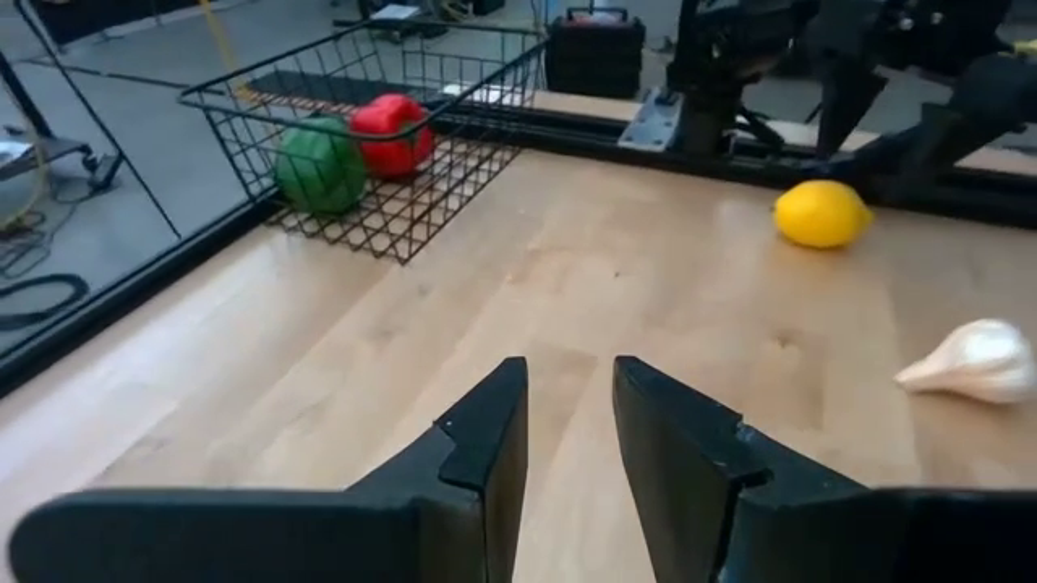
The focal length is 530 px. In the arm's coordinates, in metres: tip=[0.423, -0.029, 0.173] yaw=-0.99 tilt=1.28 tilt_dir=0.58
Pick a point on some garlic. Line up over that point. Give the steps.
Garlic: pixel (977, 365)
Going straight down, the gripper lands: below the image
Gap right in the image ~ 0.253 m
Gap up in the image ~ 0.140 m
Image right, in the arm's axes = (cos(yaw), sin(yaw)) = (cos(-0.99), sin(-0.99)) = (0.549, -0.836)
Image up, in the arm's axes = (-sin(yaw), cos(yaw)) = (0.836, 0.549)
Move = gap right * image right + gap up * image up = 0.253 * (0.549, -0.836) + 0.140 * (0.836, 0.549) = (0.256, -0.135) m
Target = tip + move = (0.423, -0.029) + (0.256, -0.135) = (0.679, -0.164) m
Distance to move = sqrt(0.256**2 + (-0.135)**2) = 0.289 m
Lined up already (within 0.02 m)? 0.289 >= 0.02, so no
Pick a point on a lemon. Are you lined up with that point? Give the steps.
Lemon: pixel (822, 216)
Going straight down, the gripper lands: below the image
Gap right in the image ~ 0.230 m
Gap up in the image ~ 0.298 m
Image right, in the arm's axes = (cos(yaw), sin(yaw)) = (cos(-0.99), sin(-0.99)) = (0.549, -0.836)
Image up, in the arm's axes = (-sin(yaw), cos(yaw)) = (0.836, 0.549)
Move = gap right * image right + gap up * image up = 0.230 * (0.549, -0.836) + 0.298 * (0.836, 0.549) = (0.375, -0.029) m
Target = tip + move = (0.423, -0.029) + (0.375, -0.029) = (0.798, -0.058) m
Distance to move = sqrt(0.375**2 + (-0.029)**2) = 0.376 m
Lined up (within 0.02 m)? 0.376 >= 0.02, so no
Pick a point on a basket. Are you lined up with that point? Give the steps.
Basket: pixel (358, 193)
Going straight down, the gripper lands: below the image
Gap right in the image ~ -0.166 m
Gap up in the image ~ 0.380 m
Image right, in the arm's axes = (cos(yaw), sin(yaw)) = (cos(-0.99), sin(-0.99)) = (0.549, -0.836)
Image up, in the arm's axes = (-sin(yaw), cos(yaw)) = (0.836, 0.549)
Move = gap right * image right + gap up * image up = -0.166 * (0.549, -0.836) + 0.380 * (0.836, 0.549) = (0.227, 0.347) m
Target = tip + move = (0.423, -0.029) + (0.227, 0.347) = (0.650, 0.318) m
Distance to move = sqrt(0.227**2 + 0.347**2) = 0.415 m
Lined up (within 0.02 m)? 0.415 >= 0.02, so no
